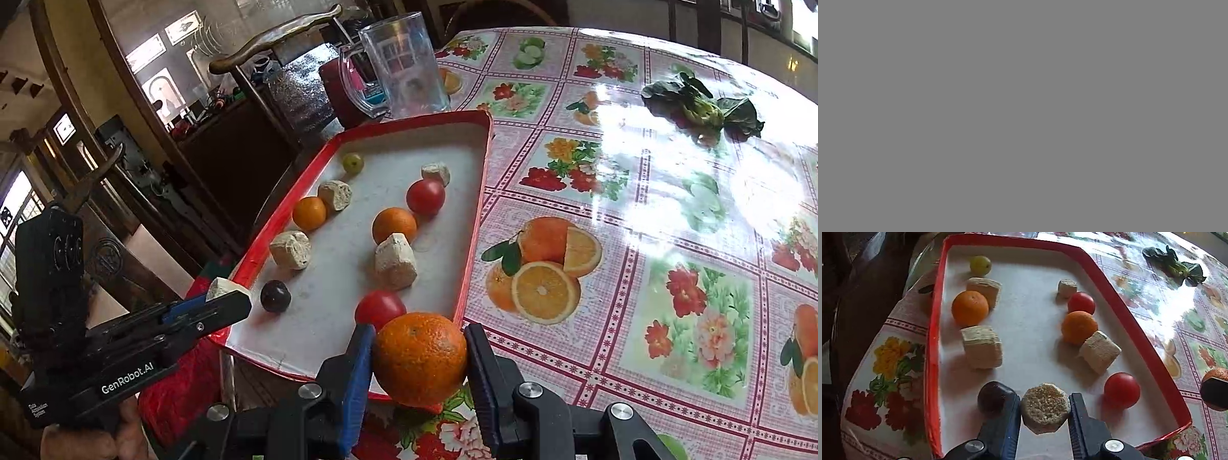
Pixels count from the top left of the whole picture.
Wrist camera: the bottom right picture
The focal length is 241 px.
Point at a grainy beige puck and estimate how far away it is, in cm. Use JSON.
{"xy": [1046, 408], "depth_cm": 10.4}
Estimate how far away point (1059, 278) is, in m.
0.33
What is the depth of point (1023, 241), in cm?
32.8
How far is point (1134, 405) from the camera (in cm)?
20.6
